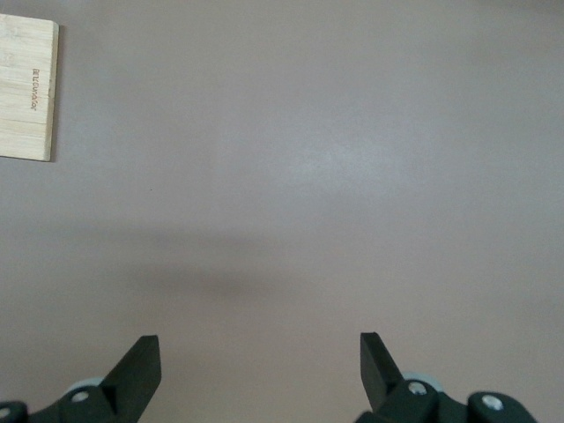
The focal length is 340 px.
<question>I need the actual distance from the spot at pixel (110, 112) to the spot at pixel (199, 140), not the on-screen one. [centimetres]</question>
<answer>Just about 16.6 cm.</answer>
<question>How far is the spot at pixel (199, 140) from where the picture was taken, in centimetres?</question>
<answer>The depth is 60.8 cm.</answer>
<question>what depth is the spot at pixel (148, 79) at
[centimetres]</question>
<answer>Roughly 60.0 cm.</answer>
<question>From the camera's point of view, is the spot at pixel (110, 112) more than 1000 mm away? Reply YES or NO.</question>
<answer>NO.</answer>
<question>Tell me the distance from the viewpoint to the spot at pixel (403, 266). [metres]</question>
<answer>Approximately 0.628 m.</answer>
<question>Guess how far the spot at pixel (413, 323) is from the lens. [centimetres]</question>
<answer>63.5 cm, roughly.</answer>
